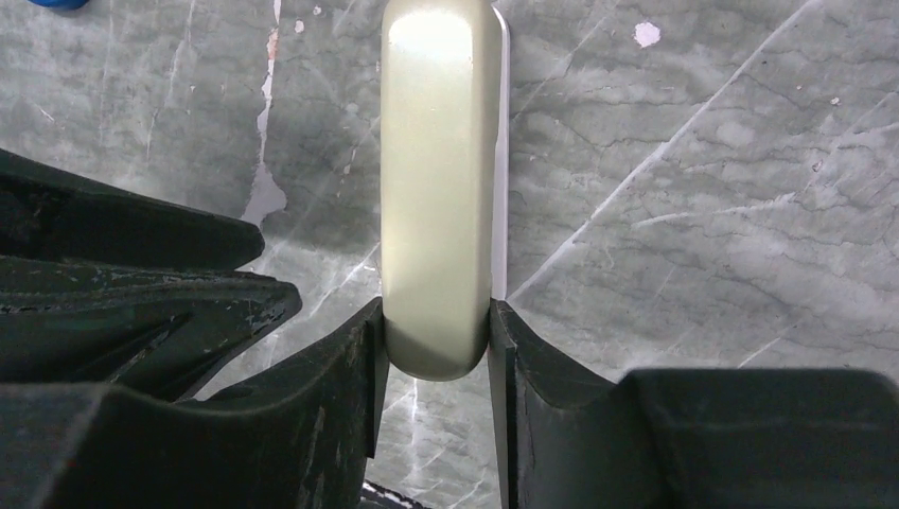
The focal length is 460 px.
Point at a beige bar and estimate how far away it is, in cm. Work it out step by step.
Pixel: (441, 42)
Opposite edges: (381, 189), (492, 190)
Span in pixels = √((492 - 381)² + (190 - 189)²) = 111 px
True span ≈ 2.9 cm
Depth = focal length · true span / span in pixels = 460 · 2.9 / 111 = 12.0 cm
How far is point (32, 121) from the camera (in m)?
0.20
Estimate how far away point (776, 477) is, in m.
0.03
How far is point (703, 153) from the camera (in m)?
0.14
